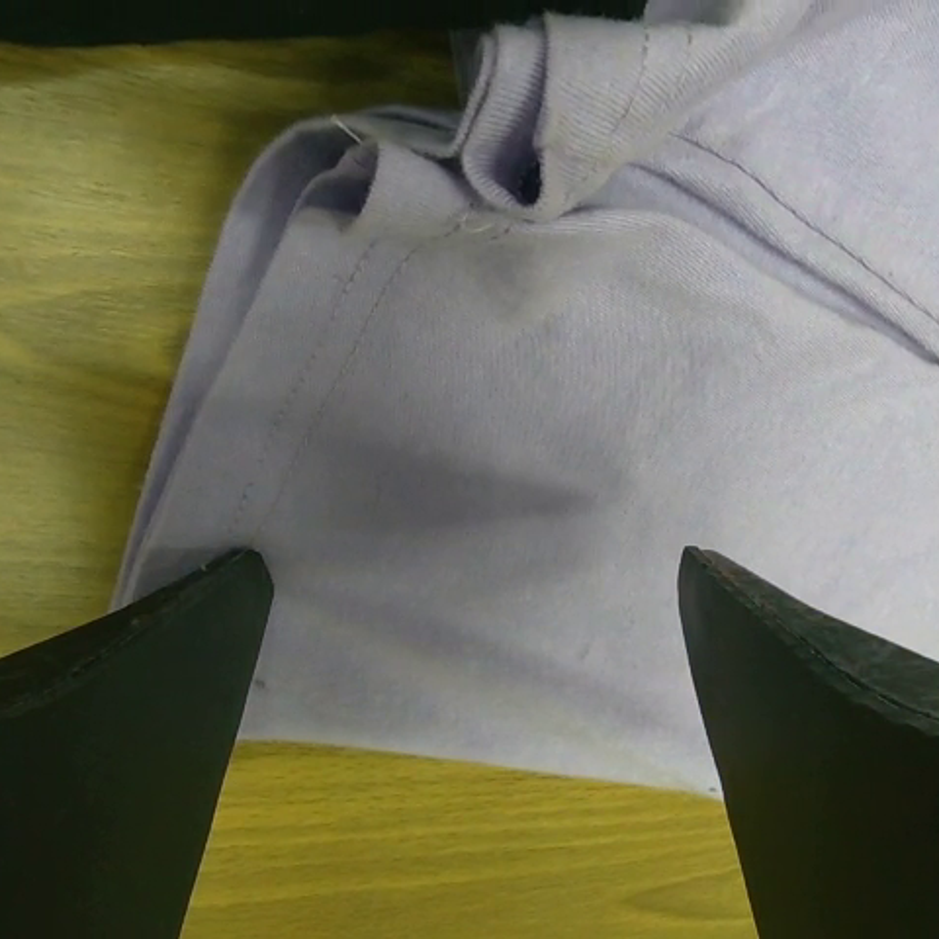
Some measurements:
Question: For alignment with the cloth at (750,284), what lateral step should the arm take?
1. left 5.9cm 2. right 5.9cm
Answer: 2

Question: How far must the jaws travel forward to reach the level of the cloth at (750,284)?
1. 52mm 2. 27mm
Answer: 1

